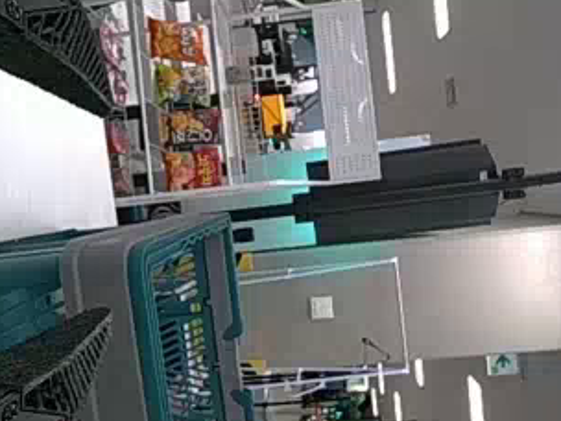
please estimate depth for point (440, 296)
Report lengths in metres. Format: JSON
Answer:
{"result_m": 2.273}
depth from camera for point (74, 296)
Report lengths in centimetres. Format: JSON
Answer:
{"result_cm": 26.7}
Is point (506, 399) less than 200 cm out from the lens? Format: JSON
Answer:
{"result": false}
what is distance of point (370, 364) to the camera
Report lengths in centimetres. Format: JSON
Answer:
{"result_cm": 227.5}
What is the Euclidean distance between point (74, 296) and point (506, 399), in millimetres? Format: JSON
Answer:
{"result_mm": 4068}
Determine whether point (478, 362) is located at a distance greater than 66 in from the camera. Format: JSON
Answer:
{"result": true}
